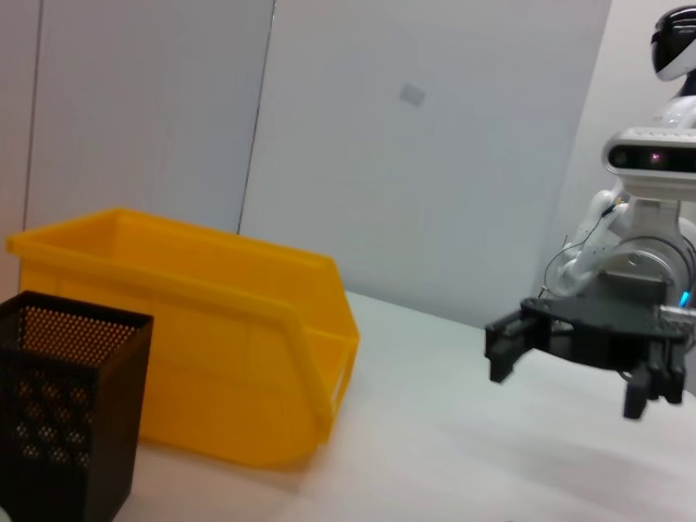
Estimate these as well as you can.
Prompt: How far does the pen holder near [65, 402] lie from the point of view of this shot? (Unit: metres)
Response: 0.299

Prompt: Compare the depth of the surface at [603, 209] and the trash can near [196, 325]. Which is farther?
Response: surface at [603, 209]

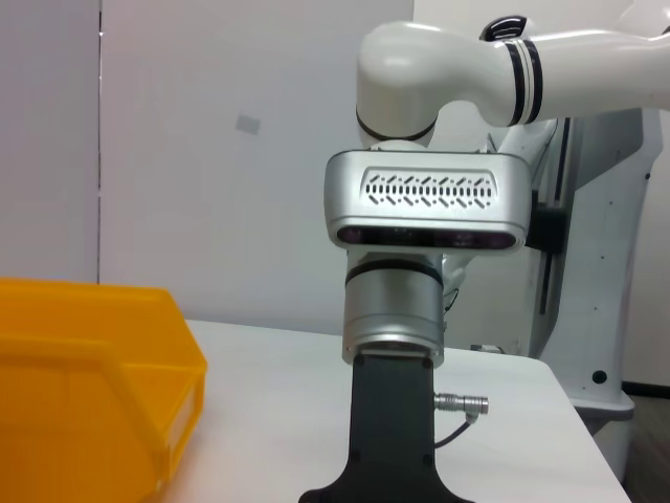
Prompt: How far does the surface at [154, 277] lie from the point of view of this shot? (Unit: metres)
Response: 0.888

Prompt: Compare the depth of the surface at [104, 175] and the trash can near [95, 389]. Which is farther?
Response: surface at [104, 175]

